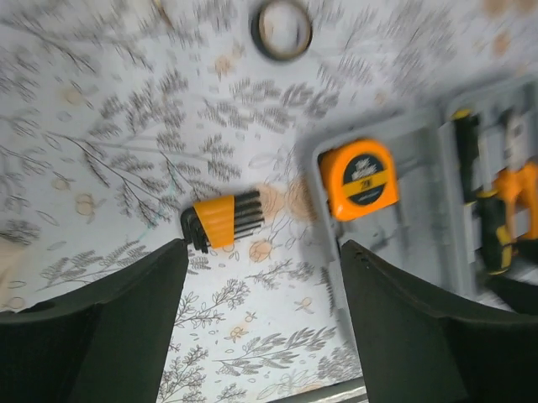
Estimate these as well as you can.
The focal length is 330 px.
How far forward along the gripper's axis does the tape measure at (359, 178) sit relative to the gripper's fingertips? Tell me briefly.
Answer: 3.6 inches or so.
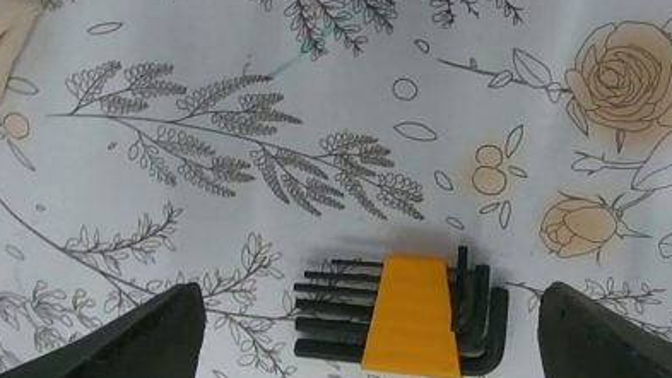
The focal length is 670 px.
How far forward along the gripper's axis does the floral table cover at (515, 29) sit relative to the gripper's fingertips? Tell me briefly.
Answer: 2.3 inches or so.
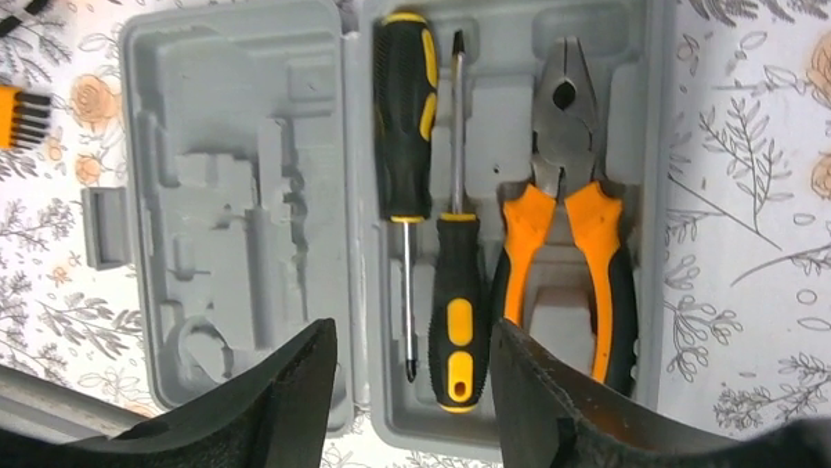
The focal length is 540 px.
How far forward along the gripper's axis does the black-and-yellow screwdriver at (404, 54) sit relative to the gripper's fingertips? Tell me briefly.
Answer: 4.8 inches or so.
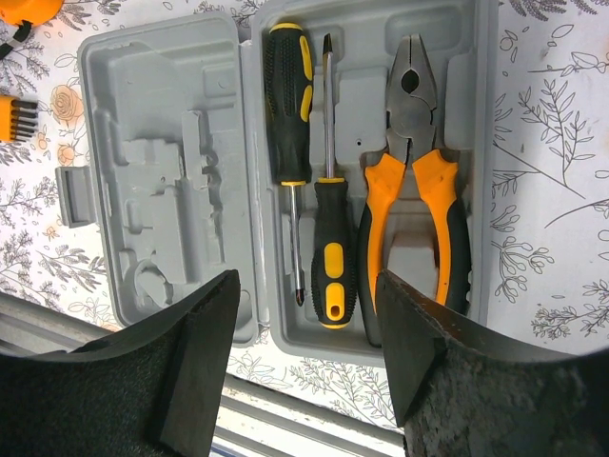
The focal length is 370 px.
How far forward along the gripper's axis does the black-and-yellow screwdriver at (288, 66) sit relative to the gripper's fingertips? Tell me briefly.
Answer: 4.2 inches or so.
